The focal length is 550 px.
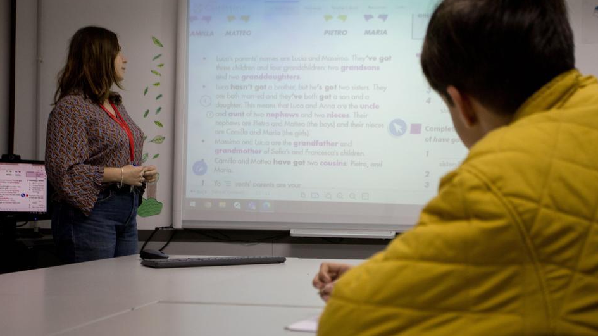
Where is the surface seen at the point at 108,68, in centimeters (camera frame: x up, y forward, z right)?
(41, 230, -78)

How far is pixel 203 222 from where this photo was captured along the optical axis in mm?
3256

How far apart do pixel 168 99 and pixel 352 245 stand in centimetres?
140

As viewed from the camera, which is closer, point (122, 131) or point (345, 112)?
point (122, 131)

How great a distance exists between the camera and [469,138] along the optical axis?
82cm

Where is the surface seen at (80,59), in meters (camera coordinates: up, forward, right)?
(0.44, 2.30, -0.90)

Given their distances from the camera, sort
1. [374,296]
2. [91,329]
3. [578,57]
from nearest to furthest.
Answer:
[374,296], [91,329], [578,57]

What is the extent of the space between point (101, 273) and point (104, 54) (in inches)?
42.6

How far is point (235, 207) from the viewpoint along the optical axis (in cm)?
322

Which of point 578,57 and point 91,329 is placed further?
point 578,57

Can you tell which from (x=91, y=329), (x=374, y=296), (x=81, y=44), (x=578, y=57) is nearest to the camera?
(x=374, y=296)

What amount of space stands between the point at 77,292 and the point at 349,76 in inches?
85.4

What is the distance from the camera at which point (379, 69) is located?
3.10 meters

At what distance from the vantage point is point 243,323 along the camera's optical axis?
3.16 feet

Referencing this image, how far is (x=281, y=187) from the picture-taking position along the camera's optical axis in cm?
319

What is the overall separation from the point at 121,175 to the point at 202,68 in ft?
4.06

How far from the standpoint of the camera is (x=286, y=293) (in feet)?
4.14

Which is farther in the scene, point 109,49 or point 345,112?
point 345,112

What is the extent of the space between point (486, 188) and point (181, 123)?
2.83 meters

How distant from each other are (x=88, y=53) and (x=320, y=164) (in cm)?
139

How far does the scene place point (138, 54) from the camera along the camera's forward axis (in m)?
3.36

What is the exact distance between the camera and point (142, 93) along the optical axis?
3.35 metres

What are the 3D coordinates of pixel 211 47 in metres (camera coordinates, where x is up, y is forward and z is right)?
(0.70, 3.23, -0.51)
